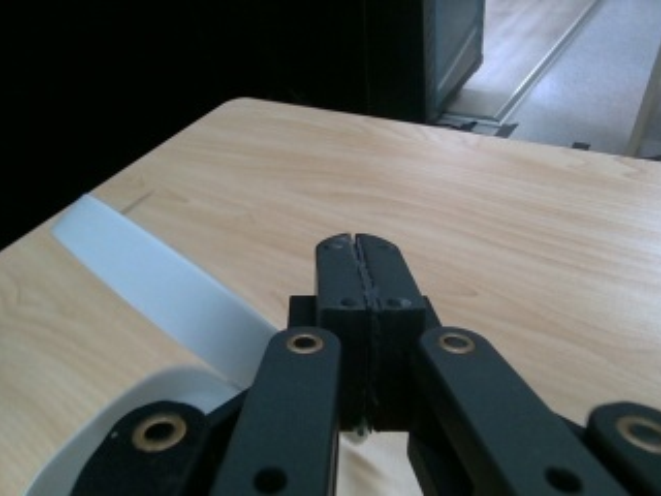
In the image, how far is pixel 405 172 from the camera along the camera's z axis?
39.4 centimetres

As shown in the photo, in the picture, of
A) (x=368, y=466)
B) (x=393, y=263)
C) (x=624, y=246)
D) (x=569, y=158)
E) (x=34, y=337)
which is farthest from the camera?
(x=569, y=158)

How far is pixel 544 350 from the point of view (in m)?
0.249

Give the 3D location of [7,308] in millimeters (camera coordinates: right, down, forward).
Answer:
(-262, 50, 354)

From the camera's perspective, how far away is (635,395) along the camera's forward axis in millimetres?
223

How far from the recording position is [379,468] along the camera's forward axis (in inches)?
8.59

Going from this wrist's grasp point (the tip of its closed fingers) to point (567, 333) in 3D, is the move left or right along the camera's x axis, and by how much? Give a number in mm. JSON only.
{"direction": "right", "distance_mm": 127}

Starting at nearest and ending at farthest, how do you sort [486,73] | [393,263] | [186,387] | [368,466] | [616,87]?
[393,263]
[368,466]
[186,387]
[616,87]
[486,73]

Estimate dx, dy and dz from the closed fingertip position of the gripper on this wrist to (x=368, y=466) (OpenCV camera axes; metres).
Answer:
(0.013, 0.100, 0.107)

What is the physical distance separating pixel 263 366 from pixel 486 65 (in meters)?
2.135

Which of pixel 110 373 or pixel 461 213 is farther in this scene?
pixel 461 213

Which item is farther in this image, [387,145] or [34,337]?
[387,145]

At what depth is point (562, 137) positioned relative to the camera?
1.474 m

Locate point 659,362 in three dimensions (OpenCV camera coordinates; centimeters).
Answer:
(16.9, 5.9, 23.3)

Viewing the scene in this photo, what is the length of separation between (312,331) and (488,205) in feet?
0.977

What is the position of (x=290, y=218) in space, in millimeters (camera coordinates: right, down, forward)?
(-34, -25, 377)

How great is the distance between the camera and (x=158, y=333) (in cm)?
30.7

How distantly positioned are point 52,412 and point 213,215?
0.638 ft

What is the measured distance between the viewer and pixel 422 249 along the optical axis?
0.323 metres

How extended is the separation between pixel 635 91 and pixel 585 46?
447mm

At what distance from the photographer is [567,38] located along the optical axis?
2.004 metres

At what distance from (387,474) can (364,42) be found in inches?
50.78

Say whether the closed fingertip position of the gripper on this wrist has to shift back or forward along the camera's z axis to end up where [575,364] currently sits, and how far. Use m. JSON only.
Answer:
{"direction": "forward", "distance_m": 0.127}

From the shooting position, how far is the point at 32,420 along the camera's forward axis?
0.271 m

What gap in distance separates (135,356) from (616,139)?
1.576m

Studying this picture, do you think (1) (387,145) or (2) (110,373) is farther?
(1) (387,145)

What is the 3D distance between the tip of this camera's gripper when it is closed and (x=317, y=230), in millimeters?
247
